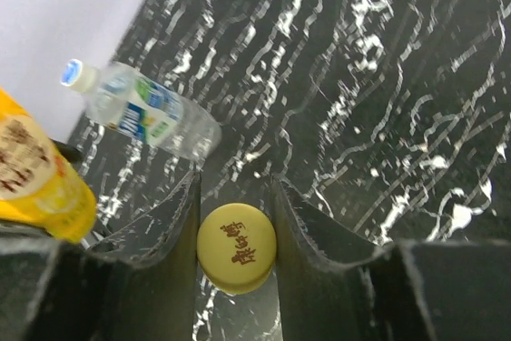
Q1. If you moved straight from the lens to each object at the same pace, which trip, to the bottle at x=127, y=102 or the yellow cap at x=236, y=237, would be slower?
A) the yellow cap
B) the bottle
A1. B) the bottle

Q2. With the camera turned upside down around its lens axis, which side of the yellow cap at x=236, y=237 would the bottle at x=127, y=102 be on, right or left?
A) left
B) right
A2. B) right

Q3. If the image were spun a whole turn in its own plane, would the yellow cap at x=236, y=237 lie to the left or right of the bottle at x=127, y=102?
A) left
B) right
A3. B) right

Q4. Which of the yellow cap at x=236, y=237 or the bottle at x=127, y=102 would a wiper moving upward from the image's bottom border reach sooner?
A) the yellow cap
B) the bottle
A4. A) the yellow cap

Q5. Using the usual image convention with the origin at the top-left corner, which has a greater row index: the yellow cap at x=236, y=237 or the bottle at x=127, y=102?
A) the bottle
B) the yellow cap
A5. B) the yellow cap

